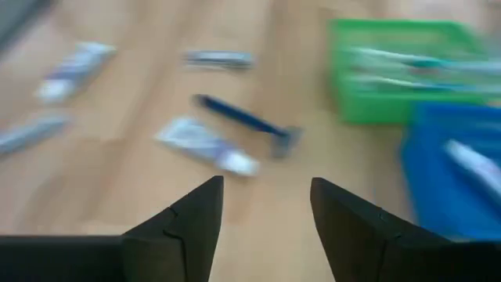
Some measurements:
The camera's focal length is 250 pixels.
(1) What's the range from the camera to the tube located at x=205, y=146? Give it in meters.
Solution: 0.235 meters
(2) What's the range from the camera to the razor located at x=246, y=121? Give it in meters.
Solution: 0.255 meters
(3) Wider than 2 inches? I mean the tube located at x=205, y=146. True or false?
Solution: false
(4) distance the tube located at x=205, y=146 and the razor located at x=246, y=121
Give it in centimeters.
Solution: 5.0 centimeters
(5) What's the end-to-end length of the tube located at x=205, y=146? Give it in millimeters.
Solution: 104 millimeters
